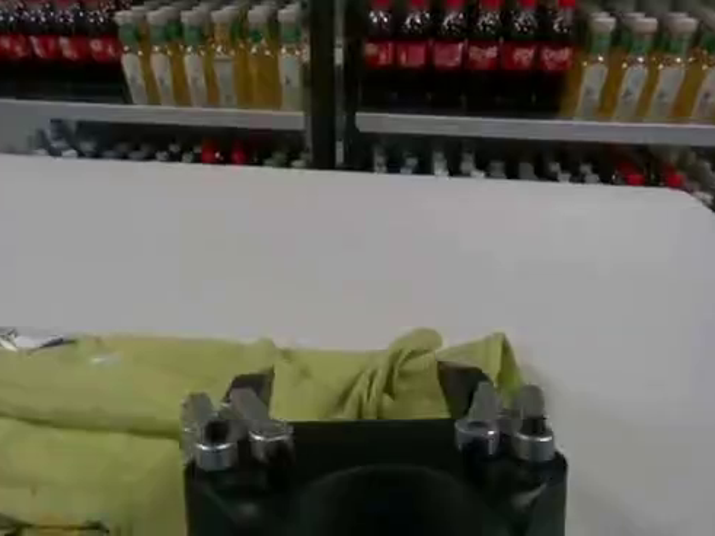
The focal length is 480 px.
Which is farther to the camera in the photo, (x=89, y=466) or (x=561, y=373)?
(x=561, y=373)

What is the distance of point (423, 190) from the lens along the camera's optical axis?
1.815 ft

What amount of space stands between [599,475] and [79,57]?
125.5 centimetres

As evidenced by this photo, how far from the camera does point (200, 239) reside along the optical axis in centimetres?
45.1

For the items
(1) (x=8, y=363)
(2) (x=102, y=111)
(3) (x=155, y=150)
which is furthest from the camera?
(3) (x=155, y=150)

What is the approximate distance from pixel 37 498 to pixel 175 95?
3.388 feet

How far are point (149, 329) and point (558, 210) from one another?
0.414 m

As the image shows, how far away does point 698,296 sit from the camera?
0.387 m

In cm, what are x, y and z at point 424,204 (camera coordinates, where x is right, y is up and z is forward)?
(7.1, 6.7, 52.0)

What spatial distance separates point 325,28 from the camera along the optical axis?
89.0cm

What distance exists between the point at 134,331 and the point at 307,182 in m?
0.286

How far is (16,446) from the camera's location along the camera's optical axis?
25.3cm

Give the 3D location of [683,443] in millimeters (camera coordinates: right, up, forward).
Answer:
(181, -97, 267)

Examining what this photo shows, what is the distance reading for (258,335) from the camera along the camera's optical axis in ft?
1.104

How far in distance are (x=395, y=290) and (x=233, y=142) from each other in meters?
0.975

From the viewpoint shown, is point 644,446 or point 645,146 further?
point 645,146

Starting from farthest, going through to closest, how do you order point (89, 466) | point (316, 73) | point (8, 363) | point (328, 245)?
point (316, 73)
point (328, 245)
point (8, 363)
point (89, 466)

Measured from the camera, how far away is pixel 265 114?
1.055m

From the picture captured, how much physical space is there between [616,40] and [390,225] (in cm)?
77.9

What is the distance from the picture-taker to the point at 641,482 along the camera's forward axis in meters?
0.246

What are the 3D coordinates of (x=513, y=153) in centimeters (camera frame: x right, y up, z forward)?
(40.0, 29.3, 125.1)

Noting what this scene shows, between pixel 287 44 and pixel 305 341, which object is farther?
pixel 287 44

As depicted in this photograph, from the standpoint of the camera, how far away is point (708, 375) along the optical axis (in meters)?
0.313
